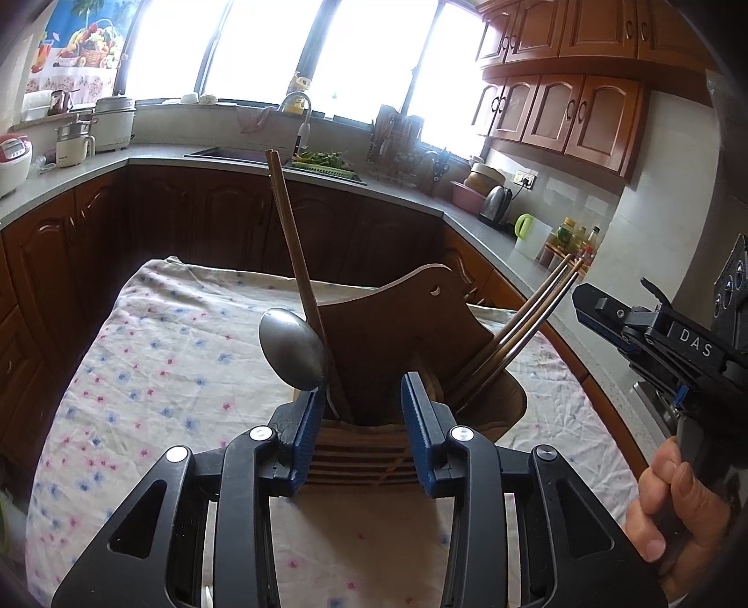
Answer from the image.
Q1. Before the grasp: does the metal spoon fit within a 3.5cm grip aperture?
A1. Yes

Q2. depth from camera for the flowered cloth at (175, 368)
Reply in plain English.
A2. Its depth is about 25.4cm.

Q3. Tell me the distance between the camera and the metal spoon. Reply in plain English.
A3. Its depth is about 10.5cm.

